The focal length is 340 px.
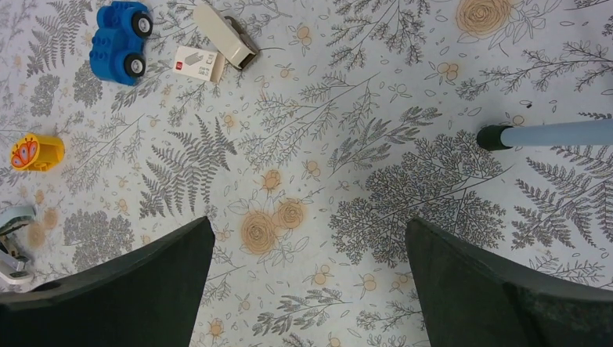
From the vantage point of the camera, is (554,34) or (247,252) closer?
(554,34)

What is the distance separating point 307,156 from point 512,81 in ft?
0.596

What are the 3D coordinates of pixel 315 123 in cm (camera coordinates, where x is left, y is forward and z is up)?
(-0.8, 32.5, 4.8)

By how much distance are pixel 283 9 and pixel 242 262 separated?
10.30 inches

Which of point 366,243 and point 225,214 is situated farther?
point 225,214

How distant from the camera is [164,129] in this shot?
0.397 m

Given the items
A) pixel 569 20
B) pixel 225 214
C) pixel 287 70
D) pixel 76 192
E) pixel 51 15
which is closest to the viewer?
pixel 569 20

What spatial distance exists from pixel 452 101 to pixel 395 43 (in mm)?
72

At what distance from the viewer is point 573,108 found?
0.811 ft

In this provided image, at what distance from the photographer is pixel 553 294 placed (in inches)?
2.44

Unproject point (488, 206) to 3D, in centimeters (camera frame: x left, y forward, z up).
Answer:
(-14.5, 26.6, -2.6)

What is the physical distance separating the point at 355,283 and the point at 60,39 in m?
0.509

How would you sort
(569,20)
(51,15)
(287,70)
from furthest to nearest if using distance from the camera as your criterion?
(51,15) > (287,70) > (569,20)

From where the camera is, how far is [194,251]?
0.126 metres

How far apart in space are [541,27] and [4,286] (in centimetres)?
74.0

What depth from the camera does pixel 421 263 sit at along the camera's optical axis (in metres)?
0.127

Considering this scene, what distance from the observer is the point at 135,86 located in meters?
0.417

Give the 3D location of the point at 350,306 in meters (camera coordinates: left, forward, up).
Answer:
(-0.040, 0.306, -0.122)

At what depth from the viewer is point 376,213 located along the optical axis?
0.300 m

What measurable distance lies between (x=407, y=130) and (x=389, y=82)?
0.150 ft

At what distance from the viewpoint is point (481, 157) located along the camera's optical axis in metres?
0.270

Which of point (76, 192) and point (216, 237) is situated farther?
point (76, 192)

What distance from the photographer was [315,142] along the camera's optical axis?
32.5 centimetres
